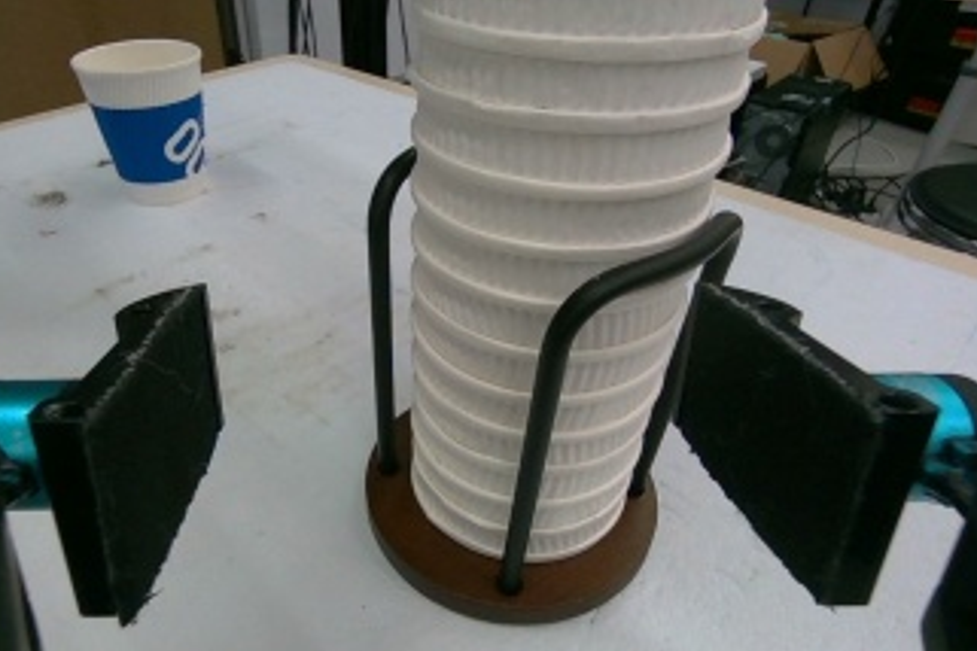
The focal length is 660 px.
- longest side of the blue-and-white paper cup located at column 138, row 74: 4.3 inches.
- the brown round holder located at column 573, row 582 camera range: 8.3 inches.
- the blue-and-white paper cup located at column 138, row 74 breadth: 2.6 inches.
- d(the blue-and-white paper cup located at column 138, row 74, the brown round holder located at column 573, row 582): 14.8 inches.
